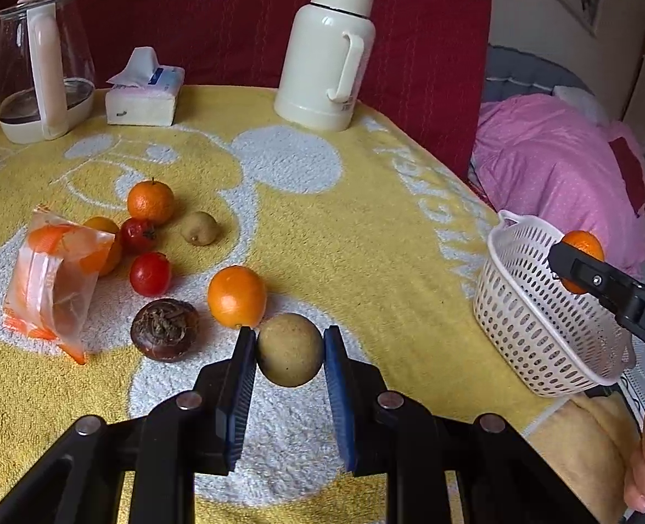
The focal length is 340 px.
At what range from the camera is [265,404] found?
0.181m

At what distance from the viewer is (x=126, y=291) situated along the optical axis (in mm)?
204

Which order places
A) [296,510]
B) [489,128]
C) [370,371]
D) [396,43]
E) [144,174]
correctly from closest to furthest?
[370,371]
[296,510]
[144,174]
[396,43]
[489,128]

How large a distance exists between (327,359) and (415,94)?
3.764ft

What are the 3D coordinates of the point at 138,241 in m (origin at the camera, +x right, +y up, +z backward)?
(-0.133, 0.015, -0.219)

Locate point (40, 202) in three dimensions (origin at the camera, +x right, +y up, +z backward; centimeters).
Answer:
(-25.8, 5.4, -22.8)

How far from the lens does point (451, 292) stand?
0.292 meters

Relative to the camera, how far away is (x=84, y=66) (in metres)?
0.317

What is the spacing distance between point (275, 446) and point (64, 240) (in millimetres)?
163

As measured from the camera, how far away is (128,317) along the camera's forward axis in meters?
0.191

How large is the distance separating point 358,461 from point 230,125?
0.435 metres

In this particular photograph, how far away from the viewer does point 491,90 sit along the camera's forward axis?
1.340 metres

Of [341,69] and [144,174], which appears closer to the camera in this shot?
[144,174]

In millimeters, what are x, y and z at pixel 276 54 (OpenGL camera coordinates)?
(-117, 586, -821)

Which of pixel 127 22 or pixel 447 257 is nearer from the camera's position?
pixel 447 257

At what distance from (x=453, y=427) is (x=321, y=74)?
1.495ft

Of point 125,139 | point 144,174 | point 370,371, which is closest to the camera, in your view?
point 370,371

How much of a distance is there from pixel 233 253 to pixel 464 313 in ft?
0.664

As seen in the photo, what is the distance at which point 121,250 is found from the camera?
0.693 feet

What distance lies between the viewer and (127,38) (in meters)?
0.634

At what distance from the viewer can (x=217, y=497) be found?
13.1 centimetres

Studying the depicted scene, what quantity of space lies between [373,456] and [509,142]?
156.5 centimetres
